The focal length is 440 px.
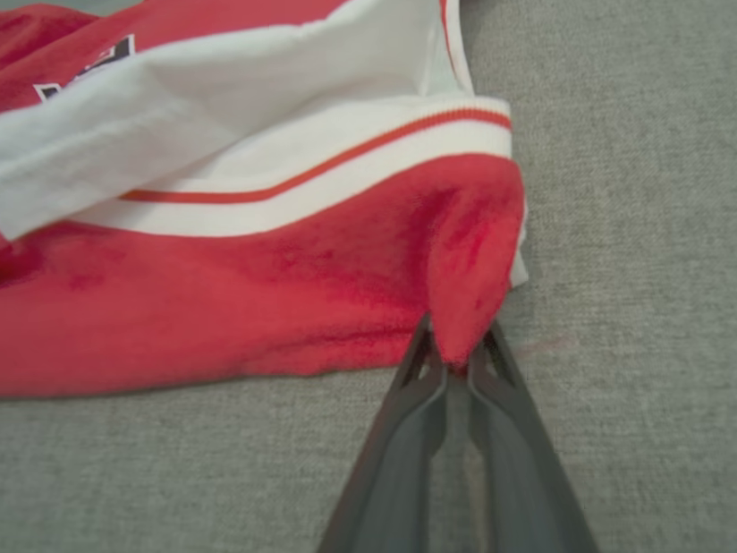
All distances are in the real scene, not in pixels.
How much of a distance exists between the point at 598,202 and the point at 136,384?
0.128 m

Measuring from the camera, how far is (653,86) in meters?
0.120

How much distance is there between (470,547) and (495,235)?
6.1 cm

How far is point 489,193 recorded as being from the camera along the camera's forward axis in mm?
88

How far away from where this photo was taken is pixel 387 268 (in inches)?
4.11

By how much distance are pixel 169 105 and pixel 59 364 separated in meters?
0.074

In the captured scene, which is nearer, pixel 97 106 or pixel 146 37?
pixel 97 106

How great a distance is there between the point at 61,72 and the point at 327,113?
17.6cm

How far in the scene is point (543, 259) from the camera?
10.4 centimetres

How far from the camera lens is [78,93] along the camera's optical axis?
0.393ft

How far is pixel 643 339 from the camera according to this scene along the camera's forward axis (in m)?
0.087

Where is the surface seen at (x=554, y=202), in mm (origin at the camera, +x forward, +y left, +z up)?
(111, -49, 20)

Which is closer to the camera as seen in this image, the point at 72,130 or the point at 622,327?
the point at 622,327

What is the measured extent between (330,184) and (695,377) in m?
0.091

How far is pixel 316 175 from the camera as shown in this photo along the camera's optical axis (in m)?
0.113

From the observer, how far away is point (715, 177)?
0.099 meters

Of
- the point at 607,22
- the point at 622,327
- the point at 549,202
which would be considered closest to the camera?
the point at 622,327

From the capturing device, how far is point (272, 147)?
4.97 inches

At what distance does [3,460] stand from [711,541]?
0.172m

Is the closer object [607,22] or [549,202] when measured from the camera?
[549,202]

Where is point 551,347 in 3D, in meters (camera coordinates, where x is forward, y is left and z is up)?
(0.093, -0.041, -0.016)

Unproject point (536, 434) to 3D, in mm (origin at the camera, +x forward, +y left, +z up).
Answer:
(65, -26, -25)

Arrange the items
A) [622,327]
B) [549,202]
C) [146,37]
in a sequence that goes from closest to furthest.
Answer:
[622,327]
[549,202]
[146,37]
